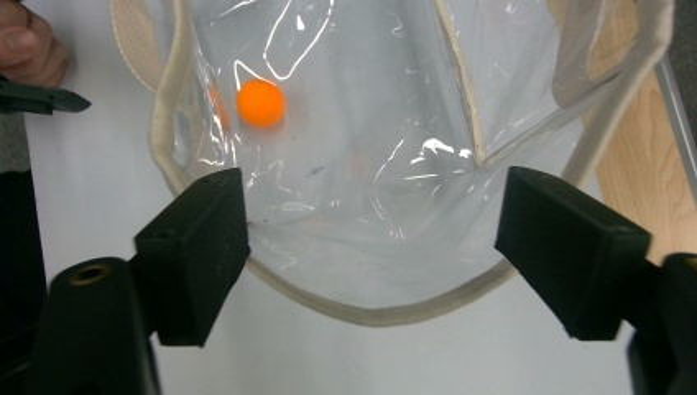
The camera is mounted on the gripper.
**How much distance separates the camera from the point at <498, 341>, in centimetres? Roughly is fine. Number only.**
31

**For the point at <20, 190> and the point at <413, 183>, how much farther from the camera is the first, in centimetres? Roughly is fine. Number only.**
11

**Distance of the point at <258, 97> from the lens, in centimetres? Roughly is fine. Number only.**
29

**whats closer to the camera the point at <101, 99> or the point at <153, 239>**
point at <153, 239>

